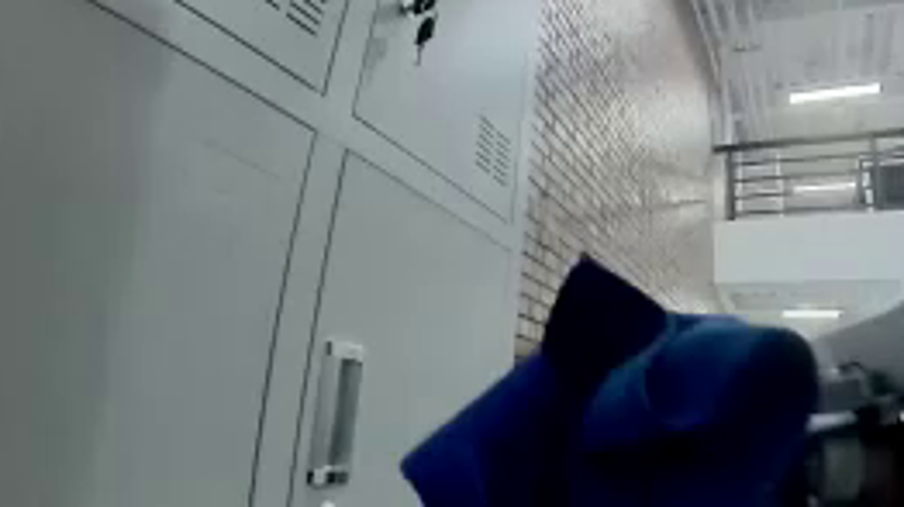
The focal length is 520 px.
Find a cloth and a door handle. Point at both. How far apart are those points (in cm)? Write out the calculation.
Cloth: pixel (646, 432), depth: about 13.0 cm
Door handle: pixel (339, 360), depth: about 38.1 cm
Offset across the image: about 14.5 cm
Depth offset = 38.1 - 13.0 = 25.1 cm
Total distance = sqrt(offset across the image^2 + depth offset^2) = sqrt(14.5^2 + 25.1^2) = 29.0 cm
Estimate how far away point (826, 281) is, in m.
4.30
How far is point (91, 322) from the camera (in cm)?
23.4
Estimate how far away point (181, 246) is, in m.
0.28
